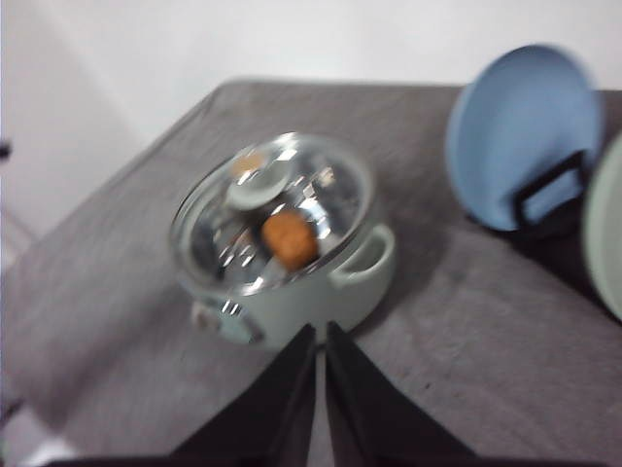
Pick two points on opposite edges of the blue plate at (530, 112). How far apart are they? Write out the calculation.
True size: about 19.0 cm
Edge pixels: (453, 188), (585, 78)
Apparent size = sqrt((585 - 453)^2 + (188 - 78)^2) = 172 px
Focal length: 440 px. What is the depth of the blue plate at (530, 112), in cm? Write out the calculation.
Depth = focal length * true size / apparent size = 440 * 19.0 / 172 = 48.6 cm
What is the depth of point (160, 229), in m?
0.750
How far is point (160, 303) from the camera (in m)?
0.628
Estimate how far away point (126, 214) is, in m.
0.812
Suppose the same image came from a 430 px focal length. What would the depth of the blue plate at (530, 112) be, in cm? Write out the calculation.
Depth = focal length * true size / apparent size = 430 * 19.0 / 172 = 47.5 cm
